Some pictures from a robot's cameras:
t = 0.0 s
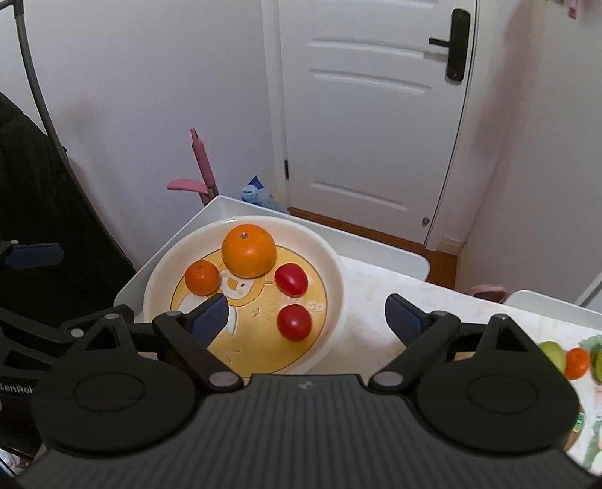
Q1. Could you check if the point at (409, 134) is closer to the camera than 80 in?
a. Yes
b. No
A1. a

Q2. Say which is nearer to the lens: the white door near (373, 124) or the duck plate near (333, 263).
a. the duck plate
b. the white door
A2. a

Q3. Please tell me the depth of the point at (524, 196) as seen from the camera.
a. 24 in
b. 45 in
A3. a

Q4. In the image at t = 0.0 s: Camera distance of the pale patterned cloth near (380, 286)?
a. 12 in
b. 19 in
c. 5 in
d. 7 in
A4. a

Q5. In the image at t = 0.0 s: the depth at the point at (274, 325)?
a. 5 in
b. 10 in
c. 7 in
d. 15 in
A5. b

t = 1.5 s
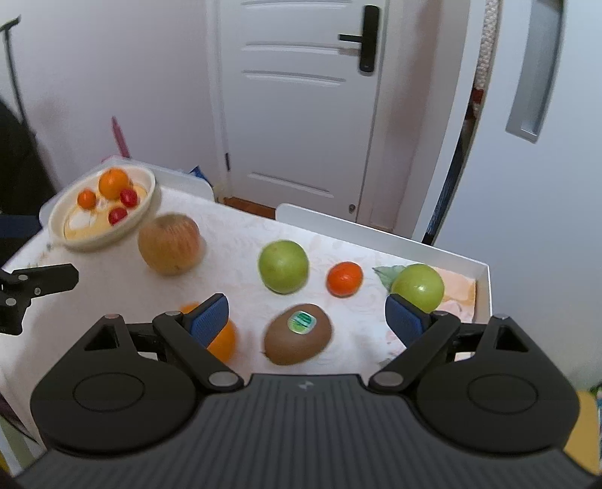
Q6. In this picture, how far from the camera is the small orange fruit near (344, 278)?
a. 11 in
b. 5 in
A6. a

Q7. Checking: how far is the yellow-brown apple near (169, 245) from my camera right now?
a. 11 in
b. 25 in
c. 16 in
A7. a

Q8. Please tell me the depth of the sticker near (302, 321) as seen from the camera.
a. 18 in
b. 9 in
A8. b

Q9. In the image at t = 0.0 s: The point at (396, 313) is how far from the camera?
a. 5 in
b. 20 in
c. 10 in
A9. a

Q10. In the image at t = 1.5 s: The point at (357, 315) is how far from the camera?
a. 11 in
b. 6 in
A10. a

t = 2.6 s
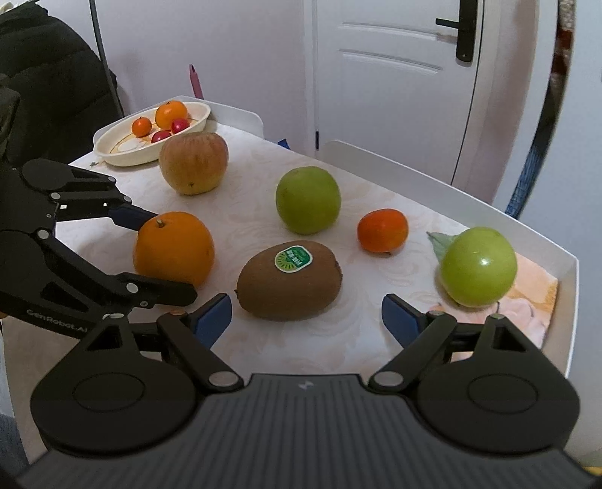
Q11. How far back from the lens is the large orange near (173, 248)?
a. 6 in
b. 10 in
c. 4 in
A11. a

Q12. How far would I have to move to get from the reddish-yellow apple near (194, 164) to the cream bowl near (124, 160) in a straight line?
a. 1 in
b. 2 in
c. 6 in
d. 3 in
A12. c

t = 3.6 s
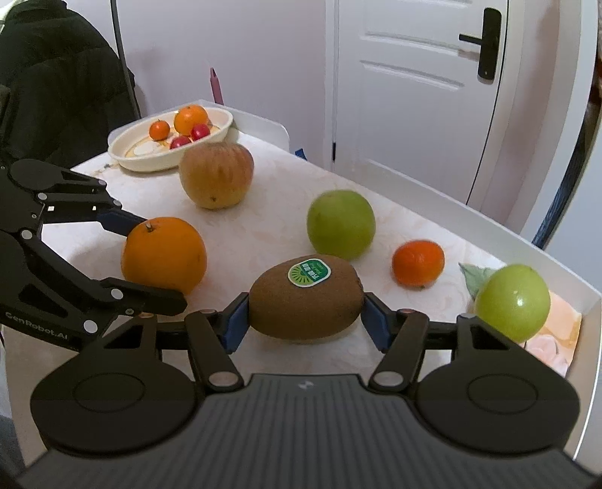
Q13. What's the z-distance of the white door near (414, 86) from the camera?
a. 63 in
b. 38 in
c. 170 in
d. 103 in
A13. b

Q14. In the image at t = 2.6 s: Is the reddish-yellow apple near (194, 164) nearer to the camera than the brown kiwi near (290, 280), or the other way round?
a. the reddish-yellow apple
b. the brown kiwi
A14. b

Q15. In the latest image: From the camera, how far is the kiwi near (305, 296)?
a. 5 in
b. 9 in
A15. a

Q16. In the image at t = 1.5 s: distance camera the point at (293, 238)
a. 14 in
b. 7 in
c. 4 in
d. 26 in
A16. a

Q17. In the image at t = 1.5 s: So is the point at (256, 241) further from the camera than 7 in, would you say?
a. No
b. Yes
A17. b

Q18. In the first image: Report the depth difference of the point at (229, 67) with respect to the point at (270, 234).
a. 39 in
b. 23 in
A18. b

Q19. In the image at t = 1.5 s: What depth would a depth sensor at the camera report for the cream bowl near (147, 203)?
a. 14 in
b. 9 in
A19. a

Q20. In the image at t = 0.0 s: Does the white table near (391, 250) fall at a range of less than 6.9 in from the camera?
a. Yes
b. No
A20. b

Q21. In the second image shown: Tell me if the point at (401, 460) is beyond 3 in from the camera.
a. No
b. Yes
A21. a

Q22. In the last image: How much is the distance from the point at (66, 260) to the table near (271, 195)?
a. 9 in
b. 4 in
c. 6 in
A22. a

